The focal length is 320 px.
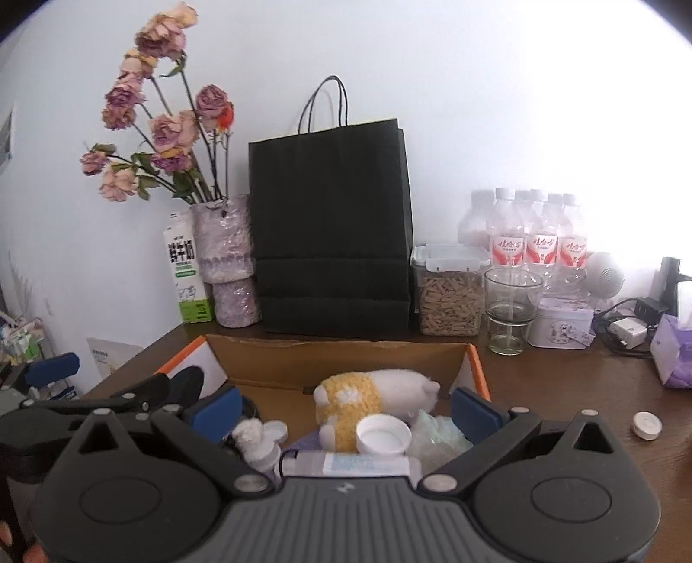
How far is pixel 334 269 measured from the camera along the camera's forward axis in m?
0.495

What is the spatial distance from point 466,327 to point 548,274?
0.564 feet

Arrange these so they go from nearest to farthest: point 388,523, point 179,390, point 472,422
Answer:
point 388,523 → point 472,422 → point 179,390

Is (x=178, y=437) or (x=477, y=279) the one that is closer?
(x=178, y=437)

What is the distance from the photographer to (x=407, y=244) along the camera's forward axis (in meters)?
0.453

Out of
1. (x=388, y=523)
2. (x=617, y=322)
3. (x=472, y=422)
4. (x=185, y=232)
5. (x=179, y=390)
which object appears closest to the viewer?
(x=388, y=523)

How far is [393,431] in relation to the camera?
0.755ft

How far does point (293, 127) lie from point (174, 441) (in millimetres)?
597

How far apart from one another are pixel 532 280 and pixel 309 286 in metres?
0.362

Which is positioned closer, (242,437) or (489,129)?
(242,437)

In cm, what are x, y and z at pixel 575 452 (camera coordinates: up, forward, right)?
(-3.3, 5.7, 5.4)

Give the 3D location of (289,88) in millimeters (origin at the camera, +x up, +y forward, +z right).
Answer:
(422, 493, -109)

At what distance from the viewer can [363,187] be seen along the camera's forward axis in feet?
1.429

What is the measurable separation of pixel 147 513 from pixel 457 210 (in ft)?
1.872

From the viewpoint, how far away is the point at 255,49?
46.5cm

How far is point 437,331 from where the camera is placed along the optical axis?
1.619 ft

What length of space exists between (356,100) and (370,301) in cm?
35.8

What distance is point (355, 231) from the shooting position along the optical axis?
1.521 feet

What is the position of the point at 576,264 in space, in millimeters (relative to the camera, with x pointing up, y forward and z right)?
(82, 437, 386)

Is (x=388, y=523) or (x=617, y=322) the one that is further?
(x=617, y=322)

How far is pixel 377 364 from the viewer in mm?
350

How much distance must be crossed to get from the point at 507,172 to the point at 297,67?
0.430 m

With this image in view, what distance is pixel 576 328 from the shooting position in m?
0.394
